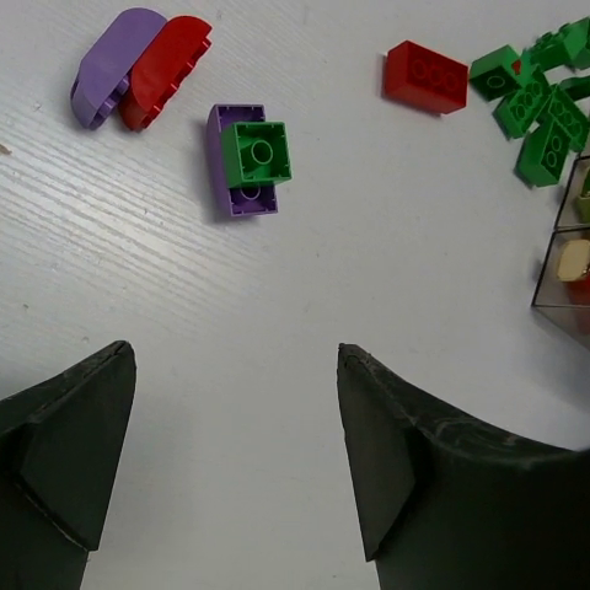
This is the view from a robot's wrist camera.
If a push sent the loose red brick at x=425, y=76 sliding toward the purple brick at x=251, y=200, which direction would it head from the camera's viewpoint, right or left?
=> left
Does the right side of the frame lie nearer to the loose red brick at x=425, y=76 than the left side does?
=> yes
